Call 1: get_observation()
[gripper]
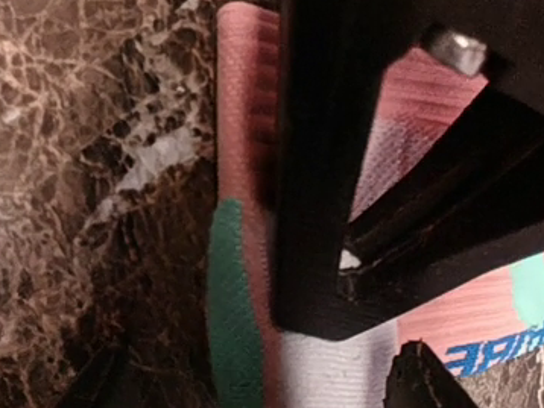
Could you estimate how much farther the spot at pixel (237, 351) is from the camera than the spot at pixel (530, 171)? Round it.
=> Approx. 3 centimeters.
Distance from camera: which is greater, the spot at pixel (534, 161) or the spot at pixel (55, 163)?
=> The spot at pixel (55, 163).
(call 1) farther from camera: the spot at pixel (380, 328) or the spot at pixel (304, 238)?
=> The spot at pixel (380, 328).
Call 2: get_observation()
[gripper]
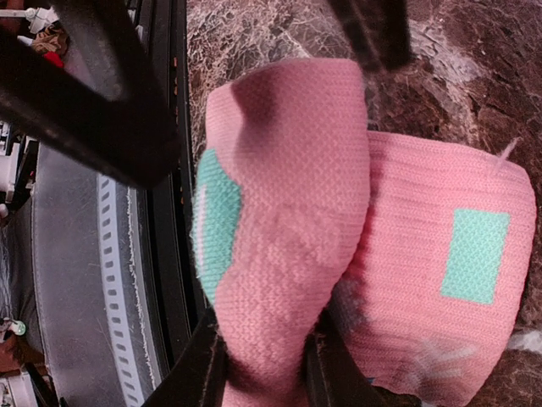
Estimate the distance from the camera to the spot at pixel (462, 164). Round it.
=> Approx. 7 centimeters.
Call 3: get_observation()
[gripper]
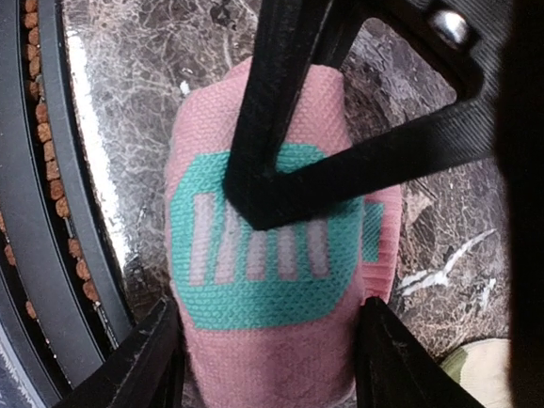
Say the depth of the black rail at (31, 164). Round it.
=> Approx. 9 centimeters.
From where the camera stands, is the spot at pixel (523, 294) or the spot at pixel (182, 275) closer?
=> The spot at pixel (182, 275).
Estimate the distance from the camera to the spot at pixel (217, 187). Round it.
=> Approx. 8 centimeters.
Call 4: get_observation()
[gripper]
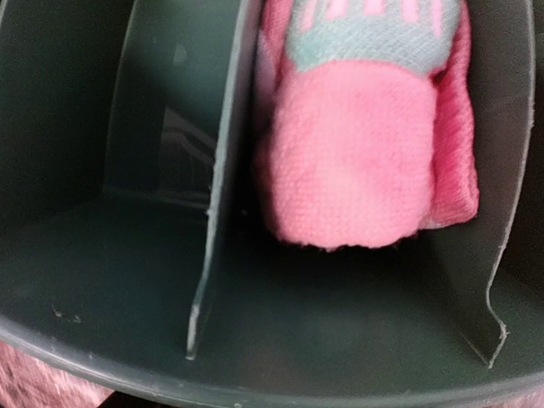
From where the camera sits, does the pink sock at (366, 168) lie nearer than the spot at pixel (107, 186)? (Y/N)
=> Y.
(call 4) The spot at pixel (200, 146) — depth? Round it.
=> Approx. 11 centimeters.
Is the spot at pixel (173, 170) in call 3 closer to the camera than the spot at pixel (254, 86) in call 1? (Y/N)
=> Y.
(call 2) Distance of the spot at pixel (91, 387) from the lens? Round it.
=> Approx. 24 centimeters.
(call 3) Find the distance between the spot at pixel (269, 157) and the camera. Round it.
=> Approx. 7 centimeters.
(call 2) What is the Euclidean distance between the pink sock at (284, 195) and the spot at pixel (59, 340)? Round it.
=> Approx. 43 centimeters.
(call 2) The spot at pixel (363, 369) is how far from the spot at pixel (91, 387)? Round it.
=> Approx. 33 centimeters.
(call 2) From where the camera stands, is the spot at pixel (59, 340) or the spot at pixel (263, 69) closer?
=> The spot at pixel (263, 69).
